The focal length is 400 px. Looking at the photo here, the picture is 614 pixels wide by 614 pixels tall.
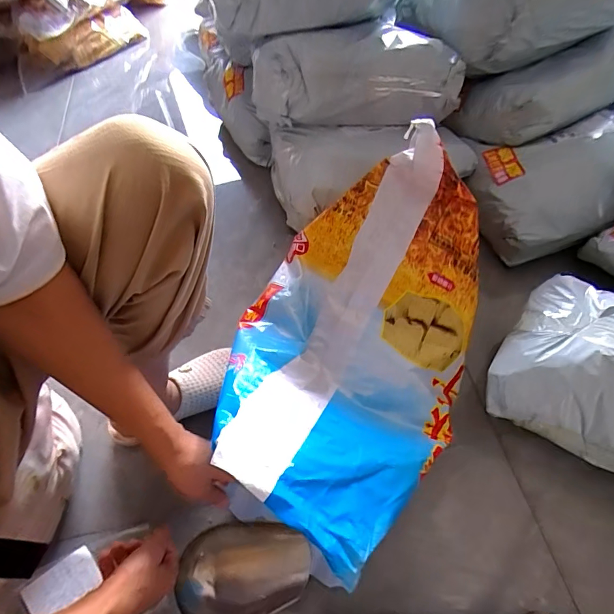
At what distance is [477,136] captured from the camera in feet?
2.598

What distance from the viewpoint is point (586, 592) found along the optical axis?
508 mm

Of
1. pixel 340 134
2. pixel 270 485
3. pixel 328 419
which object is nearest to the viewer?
pixel 270 485

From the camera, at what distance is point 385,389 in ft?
1.861

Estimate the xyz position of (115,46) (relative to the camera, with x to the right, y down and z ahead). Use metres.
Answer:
(-0.656, -0.895, 1.390)

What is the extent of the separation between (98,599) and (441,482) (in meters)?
0.440

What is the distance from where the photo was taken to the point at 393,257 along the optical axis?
1.881ft

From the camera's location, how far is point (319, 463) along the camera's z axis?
432 millimetres

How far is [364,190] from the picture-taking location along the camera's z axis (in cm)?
59.9

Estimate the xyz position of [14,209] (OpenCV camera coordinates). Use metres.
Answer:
(-0.203, -0.068, 0.285)

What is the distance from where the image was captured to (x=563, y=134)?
2.394ft

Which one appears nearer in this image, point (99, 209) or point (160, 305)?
point (99, 209)

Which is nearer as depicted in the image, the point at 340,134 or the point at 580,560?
the point at 580,560

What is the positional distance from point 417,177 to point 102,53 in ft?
4.481

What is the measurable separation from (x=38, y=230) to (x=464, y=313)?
0.520 metres

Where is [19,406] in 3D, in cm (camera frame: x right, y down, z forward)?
(-27.8, 9.6, 39.8)

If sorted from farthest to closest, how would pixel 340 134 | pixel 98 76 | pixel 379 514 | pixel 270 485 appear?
pixel 98 76
pixel 340 134
pixel 379 514
pixel 270 485

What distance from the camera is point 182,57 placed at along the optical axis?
5.562 feet

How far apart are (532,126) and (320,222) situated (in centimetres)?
44.0

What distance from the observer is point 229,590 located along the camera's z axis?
51.1 centimetres

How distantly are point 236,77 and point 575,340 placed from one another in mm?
920

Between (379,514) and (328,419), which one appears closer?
(379,514)

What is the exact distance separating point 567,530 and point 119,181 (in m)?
0.686
